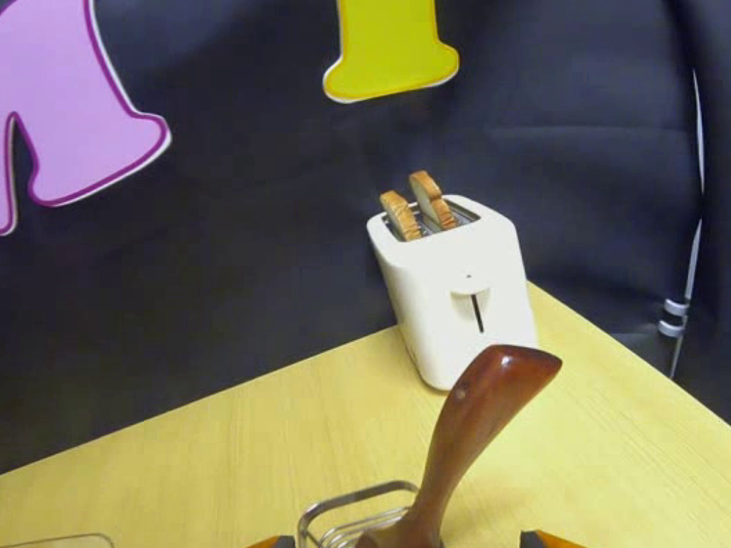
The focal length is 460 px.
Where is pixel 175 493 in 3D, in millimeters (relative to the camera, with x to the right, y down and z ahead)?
(-213, 257, 398)

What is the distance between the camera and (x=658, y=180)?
1.586 feet

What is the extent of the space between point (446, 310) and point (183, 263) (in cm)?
29.6

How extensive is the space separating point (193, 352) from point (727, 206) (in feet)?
2.33

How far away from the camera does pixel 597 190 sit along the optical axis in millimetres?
512

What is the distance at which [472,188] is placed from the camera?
542 mm

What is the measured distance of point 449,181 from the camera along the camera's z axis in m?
0.54

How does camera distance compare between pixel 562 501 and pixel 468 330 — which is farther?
pixel 468 330

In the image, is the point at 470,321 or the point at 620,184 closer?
the point at 470,321

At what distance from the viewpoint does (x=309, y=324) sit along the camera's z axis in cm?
56.9

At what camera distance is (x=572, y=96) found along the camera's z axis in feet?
1.51

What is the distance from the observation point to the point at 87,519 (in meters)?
0.38

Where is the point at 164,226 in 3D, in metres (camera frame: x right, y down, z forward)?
(-0.216, -0.066, 0.448)

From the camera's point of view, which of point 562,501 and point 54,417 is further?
point 54,417

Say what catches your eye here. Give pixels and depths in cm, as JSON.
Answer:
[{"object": "white toaster", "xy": [454, 285], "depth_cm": 37.2}, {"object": "brown wooden spoon", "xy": [458, 454], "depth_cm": 14.8}, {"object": "pale wooden table", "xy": [679, 482], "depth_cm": 22.9}]

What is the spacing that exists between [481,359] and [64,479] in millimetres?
640

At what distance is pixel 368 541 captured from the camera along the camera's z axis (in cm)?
19.7

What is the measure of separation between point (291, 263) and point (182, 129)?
219 mm
